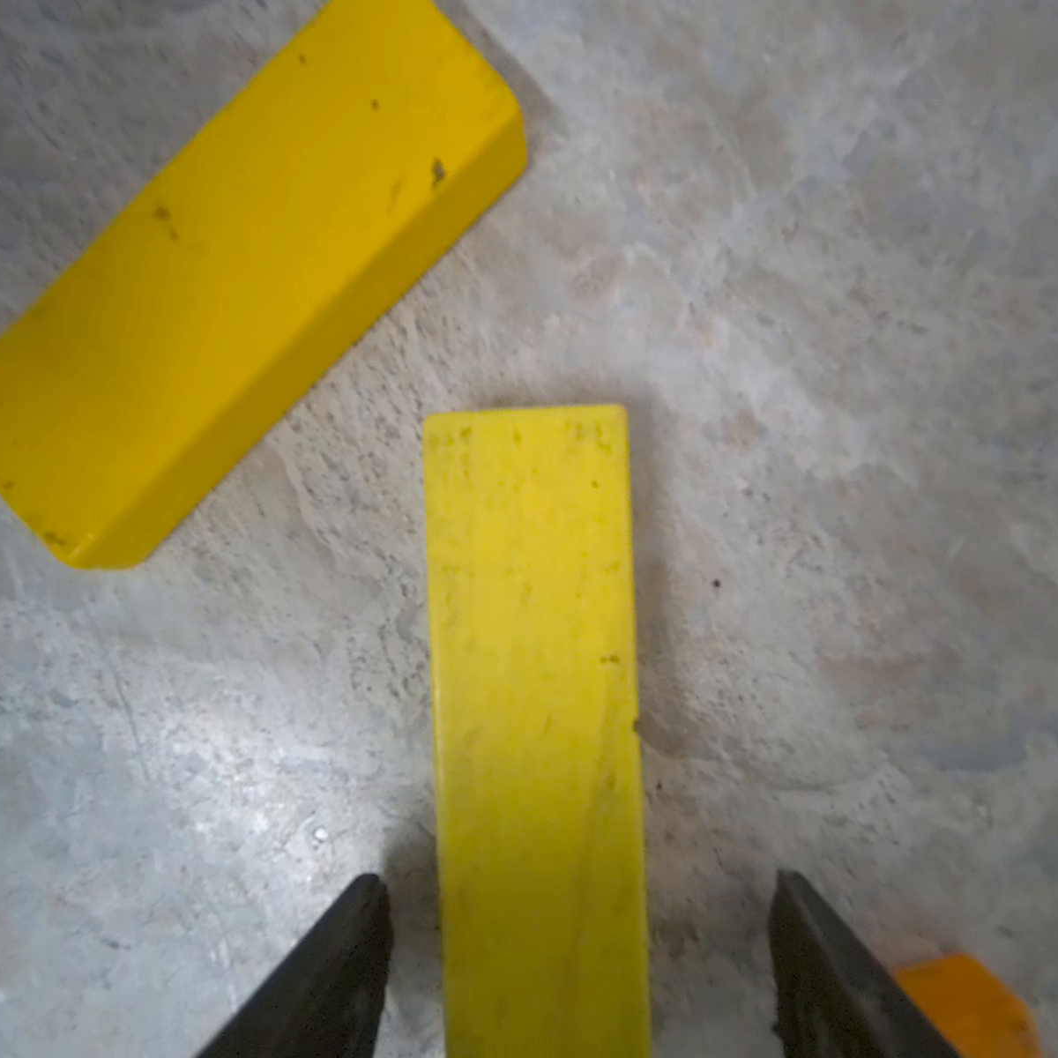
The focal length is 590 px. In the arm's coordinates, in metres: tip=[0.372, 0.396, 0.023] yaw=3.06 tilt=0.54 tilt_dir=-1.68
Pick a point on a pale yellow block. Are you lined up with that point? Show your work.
Pale yellow block: pixel (532, 688)
Where the gripper would land: (573, 899)
Error right in the image ≈ -0.006 m
Error up in the image ≈ 0.034 m
Image right, in the arm's axes = (cos(yaw), sin(yaw)) = (cos(3.06), sin(3.06)) = (-0.997, 0.082)
Image up, in the arm's axes = (-sin(yaw), cos(yaw)) = (-0.082, -0.997)
Move = error right × image right + error up × image up = -0.006 × (-0.997, 0.082) + 0.034 × (-0.082, -0.997) = (0.003, -0.034) m
Target = tip + move = (0.372, 0.396) + (0.003, -0.034) = (0.375, 0.362) m
Distance to move = √(0.003² + (-0.034)²) = 0.034 m
Lined up (within 0.02 m)? 0.034 ≥ 0.02, so no
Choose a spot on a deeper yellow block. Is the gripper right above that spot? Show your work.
Deeper yellow block: pixel (234, 285)
Where the gripper would land: (573, 899)
Error right in the image ≈ -0.050 m
Error up in the image ≈ 0.087 m
Image right, in the arm's axes = (cos(yaw), sin(yaw)) = (cos(3.06), sin(3.06)) = (-0.997, 0.082)
Image up, in the arm's axes = (-sin(yaw), cos(yaw)) = (-0.082, -0.997)
Move = error right × image right + error up × image up = -0.050 × (-0.997, 0.082) + 0.087 × (-0.082, -0.997) = (0.043, -0.091) m
Target = tip + move = (0.372, 0.396) + (0.043, -0.091) = (0.415, 0.305) m
Distance to move = √(0.043² + (-0.091)²) = 0.101 m
Lined up (within 0.02 m)? 0.101 ≥ 0.02, so no
